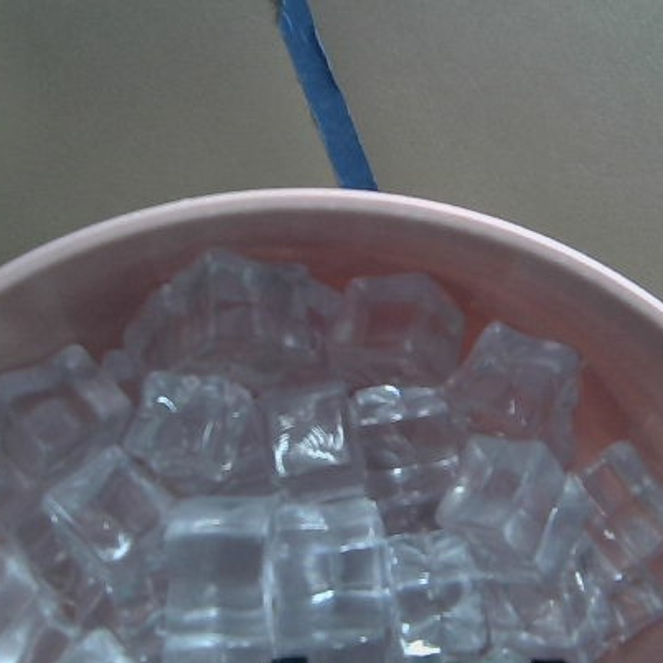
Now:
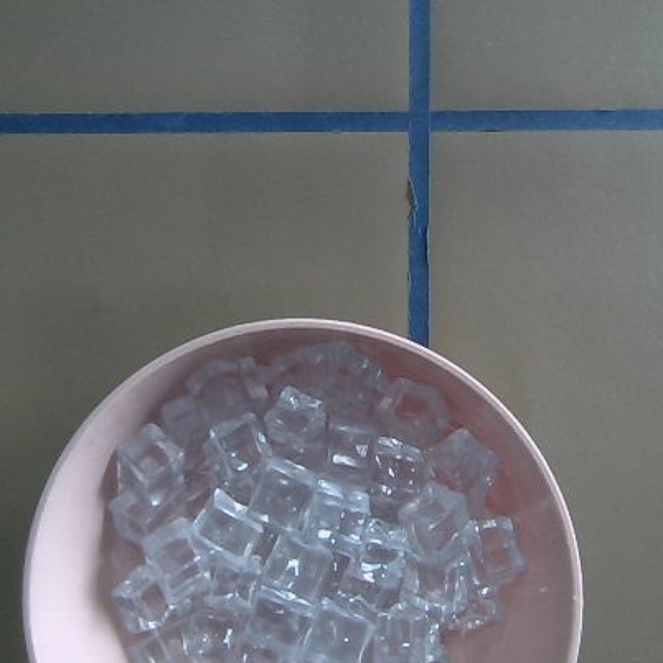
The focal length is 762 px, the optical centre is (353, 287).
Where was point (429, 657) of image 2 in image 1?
out of view
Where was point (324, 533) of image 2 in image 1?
[320, 598]
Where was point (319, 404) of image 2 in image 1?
[218, 382]
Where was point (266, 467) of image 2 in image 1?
[171, 528]
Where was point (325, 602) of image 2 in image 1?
out of view
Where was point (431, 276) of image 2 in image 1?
[349, 102]
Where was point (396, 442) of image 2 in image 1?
[389, 391]
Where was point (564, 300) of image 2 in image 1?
[575, 59]
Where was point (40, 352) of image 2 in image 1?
out of view
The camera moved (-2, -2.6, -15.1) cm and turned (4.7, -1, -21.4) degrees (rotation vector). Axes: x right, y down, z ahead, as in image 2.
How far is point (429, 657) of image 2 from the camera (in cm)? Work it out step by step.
In image 1: out of view, so can't triangulate
Estimated depth ≈ 31.6 cm
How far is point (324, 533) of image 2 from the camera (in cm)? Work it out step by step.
In image 1: (320, 598)
Lens distortion: small
Corrected for the turn = (320, 598) rotated by (-4.7, 1, 21.4) degrees = (205, 639)
Parallax in x = 205 − 324 = -119 px
Pixels from centre = 205 − 353 = -148 px
Depth = (focal length × move right − pixels from centre × move ahead) / parallax = (762 × (-2) − (-148) × (-15.1)) / (-119) = (-1524 − 2234.8) / (-119) = -3758.8 / (-119) = 31.6 cm
